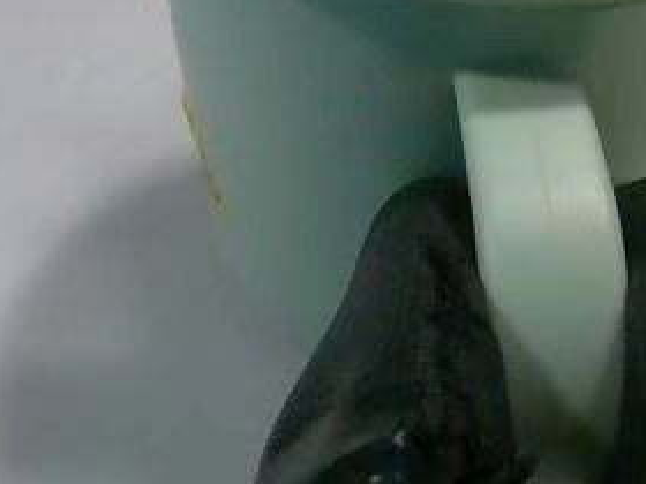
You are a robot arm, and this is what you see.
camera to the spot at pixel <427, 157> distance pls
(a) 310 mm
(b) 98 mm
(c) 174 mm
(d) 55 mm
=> b
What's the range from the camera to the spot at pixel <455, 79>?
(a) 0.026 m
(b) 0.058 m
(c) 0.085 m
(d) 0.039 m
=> c
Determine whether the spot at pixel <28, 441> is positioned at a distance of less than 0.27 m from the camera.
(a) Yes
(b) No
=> a
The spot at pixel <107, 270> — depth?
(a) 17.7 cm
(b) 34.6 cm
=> a
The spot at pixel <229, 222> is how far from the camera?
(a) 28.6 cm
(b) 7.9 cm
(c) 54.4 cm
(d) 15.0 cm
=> d
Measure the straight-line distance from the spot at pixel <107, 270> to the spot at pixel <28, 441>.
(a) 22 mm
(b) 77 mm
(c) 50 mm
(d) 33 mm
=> d
